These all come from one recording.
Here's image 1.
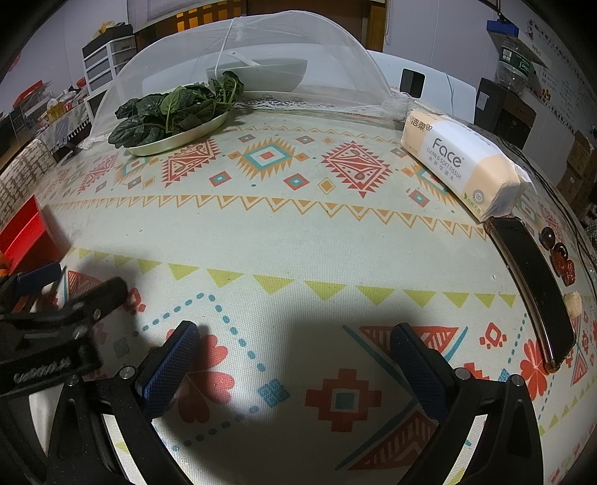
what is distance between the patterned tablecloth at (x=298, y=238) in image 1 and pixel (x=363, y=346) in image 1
around 8.1 centimetres

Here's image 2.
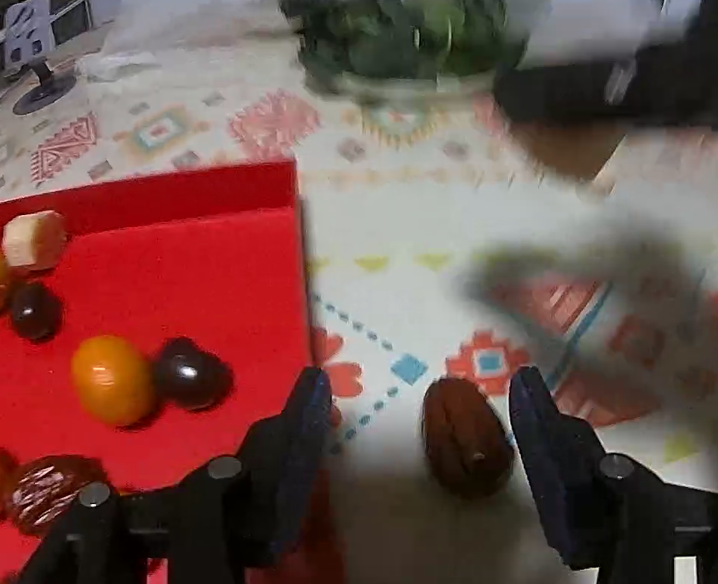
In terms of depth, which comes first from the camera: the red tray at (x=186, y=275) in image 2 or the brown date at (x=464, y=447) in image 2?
the brown date

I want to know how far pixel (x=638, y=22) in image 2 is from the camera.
around 38.4 centimetres

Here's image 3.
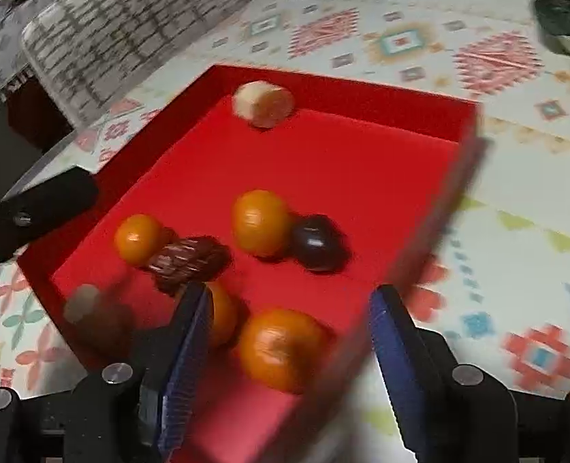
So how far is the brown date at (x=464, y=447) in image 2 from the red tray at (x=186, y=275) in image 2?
around 15.6 centimetres

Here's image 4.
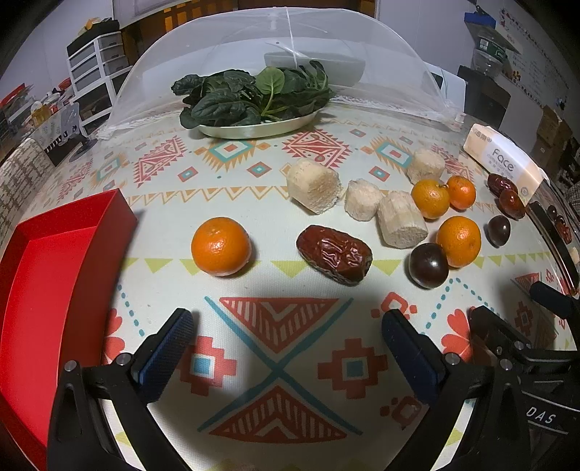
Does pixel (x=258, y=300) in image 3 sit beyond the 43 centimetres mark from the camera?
nope

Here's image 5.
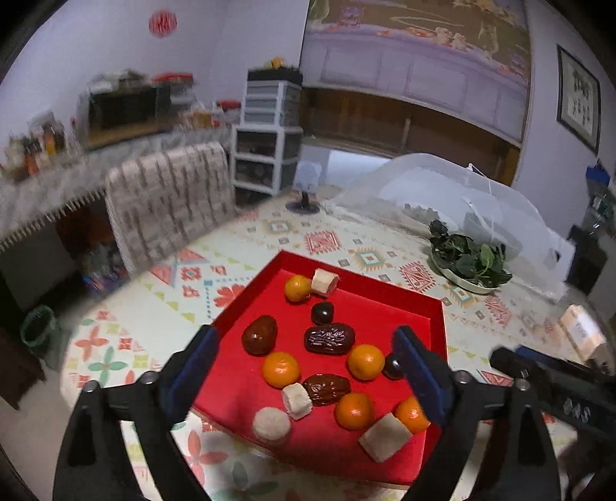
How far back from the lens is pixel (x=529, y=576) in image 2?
around 13.3 centimetres

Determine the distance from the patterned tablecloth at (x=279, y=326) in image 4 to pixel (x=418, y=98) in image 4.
around 40.7 centimetres

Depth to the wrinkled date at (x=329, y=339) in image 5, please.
around 22.3 centimetres

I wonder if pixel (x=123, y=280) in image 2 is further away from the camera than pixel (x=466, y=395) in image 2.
yep

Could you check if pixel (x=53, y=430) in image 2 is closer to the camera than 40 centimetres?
yep

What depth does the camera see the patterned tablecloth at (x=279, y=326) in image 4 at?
around 11.3 centimetres

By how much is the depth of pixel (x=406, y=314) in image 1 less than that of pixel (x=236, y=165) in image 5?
139.0 centimetres

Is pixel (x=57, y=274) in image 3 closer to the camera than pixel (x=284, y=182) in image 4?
nope

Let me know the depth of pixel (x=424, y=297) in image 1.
around 12.6 centimetres

